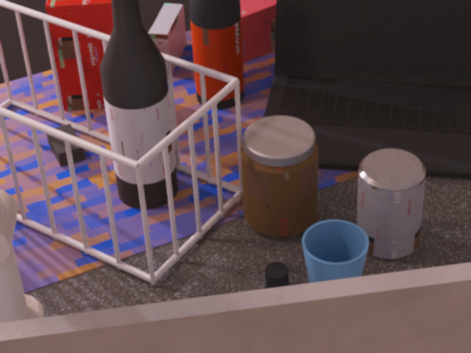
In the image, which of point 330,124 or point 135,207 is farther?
point 330,124

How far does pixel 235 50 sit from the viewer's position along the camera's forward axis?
1.389 m

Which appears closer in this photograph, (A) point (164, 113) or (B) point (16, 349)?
(B) point (16, 349)

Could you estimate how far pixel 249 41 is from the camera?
4.963 feet

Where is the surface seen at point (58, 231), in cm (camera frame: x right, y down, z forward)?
(-21.4, 6.6, 125.1)

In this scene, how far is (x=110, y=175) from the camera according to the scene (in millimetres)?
1332

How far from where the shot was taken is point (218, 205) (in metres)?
1.248

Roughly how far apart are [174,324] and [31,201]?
514 mm

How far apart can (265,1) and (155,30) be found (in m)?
0.169

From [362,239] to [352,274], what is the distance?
4.3 cm

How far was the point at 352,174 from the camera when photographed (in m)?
1.311

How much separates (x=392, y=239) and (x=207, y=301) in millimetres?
379

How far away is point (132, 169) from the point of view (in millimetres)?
1238

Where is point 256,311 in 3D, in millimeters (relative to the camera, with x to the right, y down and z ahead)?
(17, 110, 839)

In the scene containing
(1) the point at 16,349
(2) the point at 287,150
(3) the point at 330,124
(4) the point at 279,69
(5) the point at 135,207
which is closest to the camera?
(1) the point at 16,349

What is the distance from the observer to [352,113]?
1393 millimetres

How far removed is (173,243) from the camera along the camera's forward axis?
118.4cm

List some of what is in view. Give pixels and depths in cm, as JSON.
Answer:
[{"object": "jar", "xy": [280, 176], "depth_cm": 115.9}, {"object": "laptop", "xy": [377, 79], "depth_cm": 145.8}]
